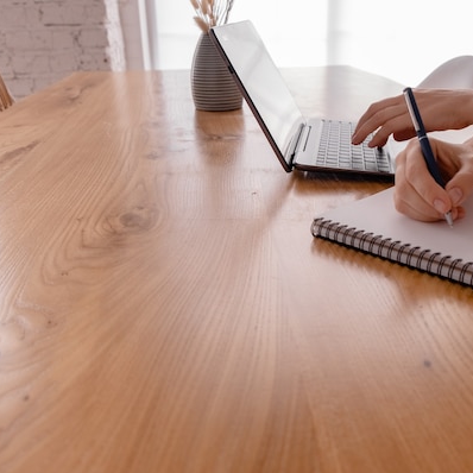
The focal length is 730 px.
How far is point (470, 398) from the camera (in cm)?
40.3
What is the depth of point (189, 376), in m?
0.42
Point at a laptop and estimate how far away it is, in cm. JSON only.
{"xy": [287, 115], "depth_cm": 79.4}
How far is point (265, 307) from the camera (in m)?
0.47
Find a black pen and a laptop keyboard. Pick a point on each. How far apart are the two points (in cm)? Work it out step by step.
Black pen: at (426, 145), depth ≈ 56.7 cm
Laptop keyboard: at (347, 151), depth ≈ 73.9 cm
Gap in the image plane ≈ 4.7 cm
Depth gap = 73.9 - 56.7 = 17.2 cm
Distance = sqrt(gap in the image plane^2 + depth gap^2) = sqrt(4.7^2 + 17.2^2) = 17.8 cm
